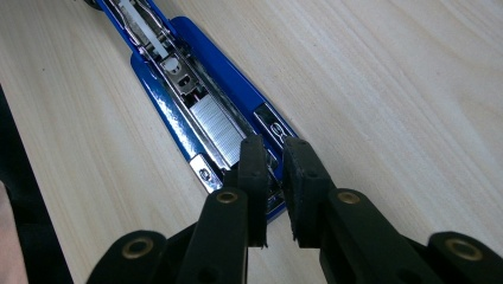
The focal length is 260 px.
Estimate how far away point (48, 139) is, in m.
0.18
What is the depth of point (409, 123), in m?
0.14
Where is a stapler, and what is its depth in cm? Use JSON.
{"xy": [215, 110], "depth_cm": 13.4}
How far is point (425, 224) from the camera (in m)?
0.13
